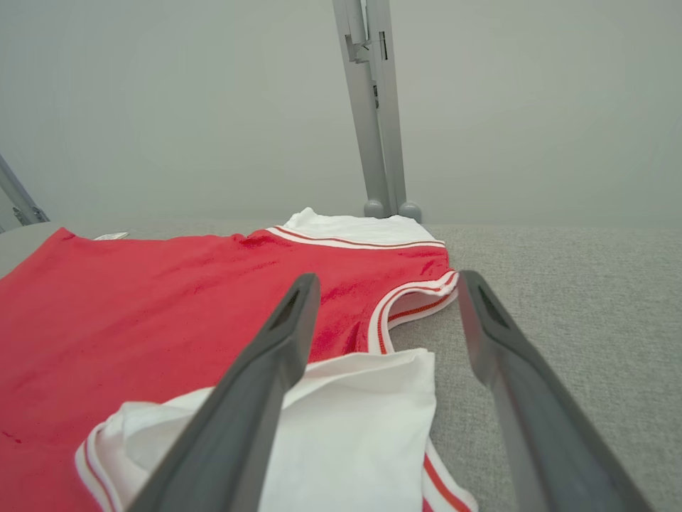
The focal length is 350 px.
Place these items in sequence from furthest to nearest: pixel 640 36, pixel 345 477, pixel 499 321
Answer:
pixel 640 36 → pixel 345 477 → pixel 499 321

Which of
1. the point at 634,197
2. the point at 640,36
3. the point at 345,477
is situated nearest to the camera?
the point at 345,477

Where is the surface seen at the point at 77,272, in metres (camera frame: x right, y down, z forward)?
(-0.245, 0.015, 0.343)

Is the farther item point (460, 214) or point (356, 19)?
point (460, 214)

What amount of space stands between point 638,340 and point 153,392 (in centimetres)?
26.3

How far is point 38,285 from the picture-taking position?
333mm

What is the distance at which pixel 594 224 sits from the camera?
0.512 metres

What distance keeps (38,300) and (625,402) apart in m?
0.419

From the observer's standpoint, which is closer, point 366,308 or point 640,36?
point 366,308

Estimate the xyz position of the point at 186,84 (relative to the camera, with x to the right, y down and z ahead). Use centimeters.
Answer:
(-27.4, -30.5, 64.0)

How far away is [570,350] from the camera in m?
0.171

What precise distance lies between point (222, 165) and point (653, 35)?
70.7 cm

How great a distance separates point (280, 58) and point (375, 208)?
0.948ft

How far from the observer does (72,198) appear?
0.954m

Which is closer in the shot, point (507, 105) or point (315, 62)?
point (507, 105)

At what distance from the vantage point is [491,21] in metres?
0.416

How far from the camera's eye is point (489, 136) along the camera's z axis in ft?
1.627

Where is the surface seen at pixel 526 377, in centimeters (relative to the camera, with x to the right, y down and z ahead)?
(3.9, 2.5, 7.0)

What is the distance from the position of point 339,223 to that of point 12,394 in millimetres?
263

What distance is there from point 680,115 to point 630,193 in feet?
0.384

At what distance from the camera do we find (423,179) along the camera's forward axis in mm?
577

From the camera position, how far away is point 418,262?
247mm

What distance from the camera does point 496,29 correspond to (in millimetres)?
418
